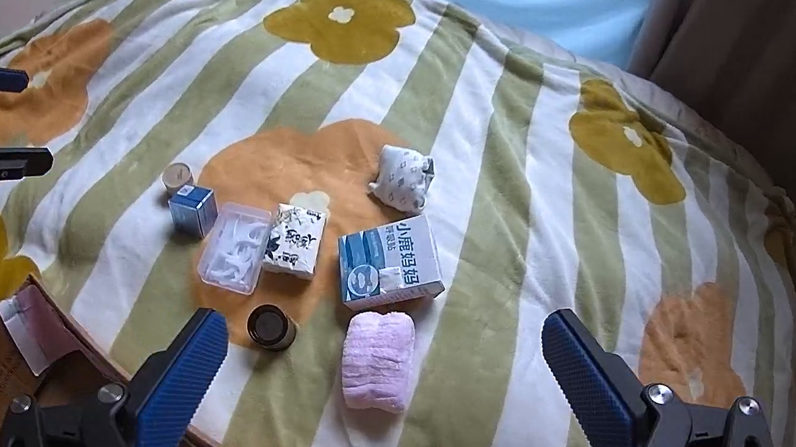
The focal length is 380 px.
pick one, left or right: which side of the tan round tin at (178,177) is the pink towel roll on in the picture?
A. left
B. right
B. right
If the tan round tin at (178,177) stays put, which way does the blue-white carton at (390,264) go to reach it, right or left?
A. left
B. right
A. left
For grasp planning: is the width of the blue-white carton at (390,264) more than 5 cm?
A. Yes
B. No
A. Yes
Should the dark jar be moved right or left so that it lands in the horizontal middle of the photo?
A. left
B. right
B. right
